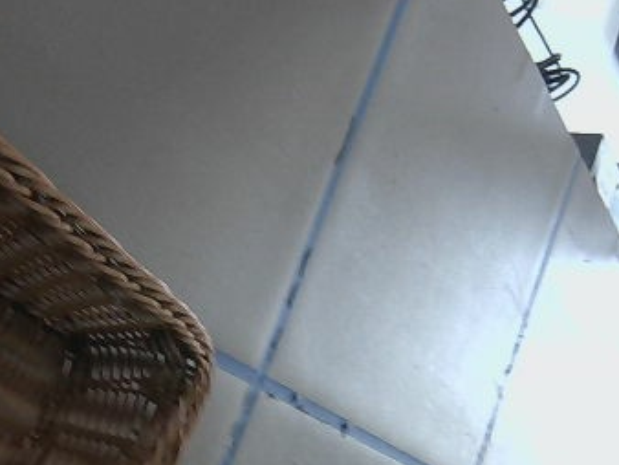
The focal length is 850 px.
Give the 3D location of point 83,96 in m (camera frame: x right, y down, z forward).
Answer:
(-0.110, -0.066, 0.421)

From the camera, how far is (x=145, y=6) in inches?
17.64

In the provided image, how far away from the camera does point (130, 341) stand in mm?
412

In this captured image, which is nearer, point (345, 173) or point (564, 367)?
point (345, 173)

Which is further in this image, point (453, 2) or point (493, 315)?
point (493, 315)

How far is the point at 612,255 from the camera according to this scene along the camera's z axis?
1.120m

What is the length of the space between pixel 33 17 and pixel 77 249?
0.392ft

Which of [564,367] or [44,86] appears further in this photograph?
[564,367]

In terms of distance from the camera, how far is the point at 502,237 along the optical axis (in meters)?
0.836

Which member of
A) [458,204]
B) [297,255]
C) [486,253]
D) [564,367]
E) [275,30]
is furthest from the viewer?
[564,367]

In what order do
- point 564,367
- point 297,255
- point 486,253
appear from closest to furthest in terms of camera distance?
point 297,255
point 486,253
point 564,367

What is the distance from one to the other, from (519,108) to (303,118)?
1.118 ft

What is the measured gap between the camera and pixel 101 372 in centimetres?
41.7

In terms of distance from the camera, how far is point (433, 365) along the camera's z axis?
751 millimetres

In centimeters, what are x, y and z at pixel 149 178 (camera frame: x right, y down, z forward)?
(-8.6, -2.9, 46.1)

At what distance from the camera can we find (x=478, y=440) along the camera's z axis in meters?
0.853

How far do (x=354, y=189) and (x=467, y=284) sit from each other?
0.709 feet

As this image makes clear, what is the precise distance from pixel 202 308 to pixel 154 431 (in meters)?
0.115

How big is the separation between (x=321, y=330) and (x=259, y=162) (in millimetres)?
141

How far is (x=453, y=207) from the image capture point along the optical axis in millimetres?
744

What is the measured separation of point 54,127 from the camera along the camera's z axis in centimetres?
40.9

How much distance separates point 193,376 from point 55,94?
0.487 feet

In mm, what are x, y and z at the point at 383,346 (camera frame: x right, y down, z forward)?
(59, 92, 678)
